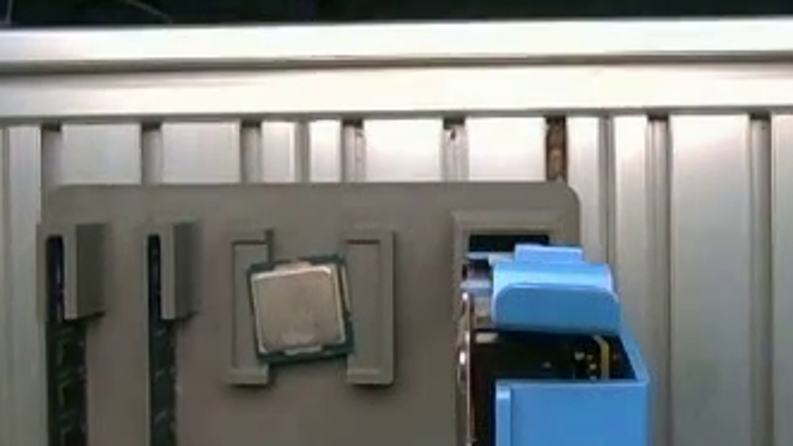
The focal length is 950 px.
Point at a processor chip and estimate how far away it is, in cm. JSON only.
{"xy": [300, 300], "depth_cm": 35.1}
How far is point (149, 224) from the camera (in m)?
0.339
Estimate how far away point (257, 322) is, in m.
0.352
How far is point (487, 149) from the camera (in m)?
0.370
